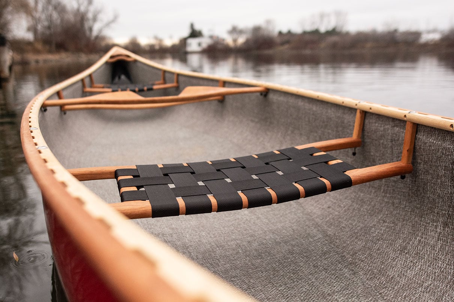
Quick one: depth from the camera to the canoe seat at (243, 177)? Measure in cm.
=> 101.6 cm
